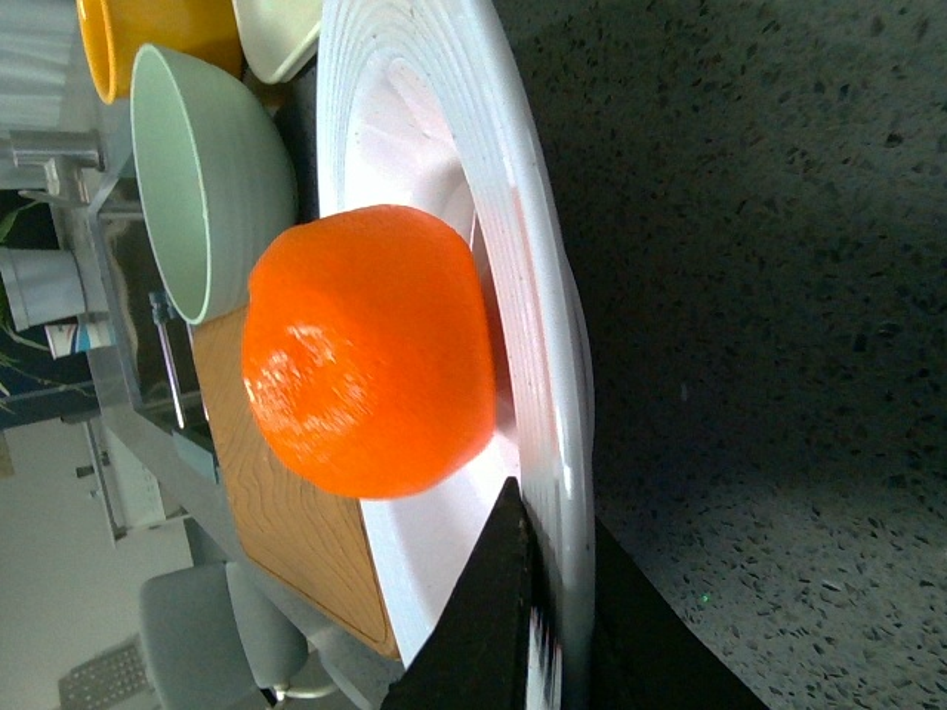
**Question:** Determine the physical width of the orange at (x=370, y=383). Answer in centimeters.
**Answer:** 5.5 cm

